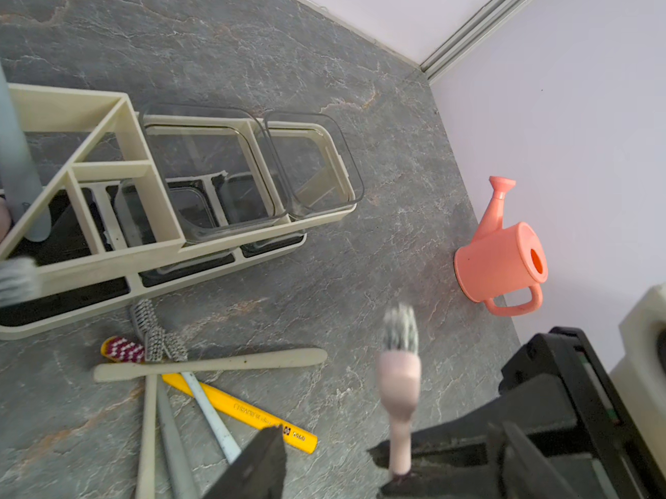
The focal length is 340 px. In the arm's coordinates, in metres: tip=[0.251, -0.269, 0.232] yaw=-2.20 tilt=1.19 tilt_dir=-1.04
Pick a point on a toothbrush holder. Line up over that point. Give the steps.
Toothbrush holder: pixel (62, 103)
Going straight down, the gripper lands at: (152, 464)
Error right in the picture ≈ -0.108 m
Error up in the picture ≈ 0.134 m
Picture right, in the arm's axes = (cos(yaw), sin(yaw)) = (cos(-2.20), sin(-2.20)) = (-0.589, -0.808)
Picture up, in the arm's axes = (-sin(yaw), cos(yaw)) = (0.808, -0.589)
Move = error right * picture right + error up * picture up = -0.108 * (-0.589, -0.808) + 0.134 * (0.808, -0.589) = (0.172, 0.008) m
Target = tip + move = (0.251, -0.269) + (0.172, 0.008) = (0.423, -0.261) m
Length of the move = sqrt(0.172^2 + 0.008^2) = 0.172 m
Lined up to begin with (within 0.02 m)? 0.172 >= 0.02, so no
